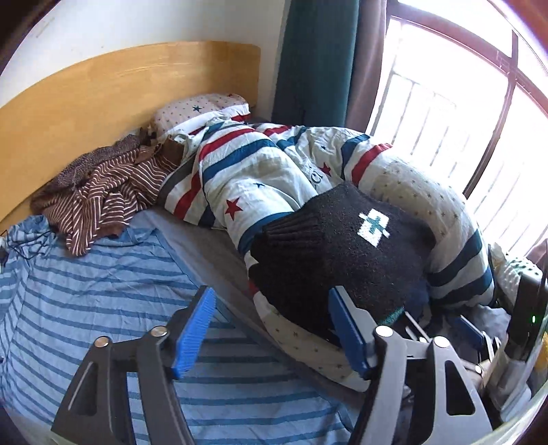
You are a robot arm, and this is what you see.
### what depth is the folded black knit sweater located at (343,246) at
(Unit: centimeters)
24.9 cm

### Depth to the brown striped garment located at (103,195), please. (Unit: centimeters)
45.3 cm

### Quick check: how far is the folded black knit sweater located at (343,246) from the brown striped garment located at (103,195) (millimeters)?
617 mm

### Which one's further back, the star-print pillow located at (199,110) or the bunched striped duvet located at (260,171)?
the star-print pillow

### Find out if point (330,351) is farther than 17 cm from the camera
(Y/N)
Y

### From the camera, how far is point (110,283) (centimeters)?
37.9 cm

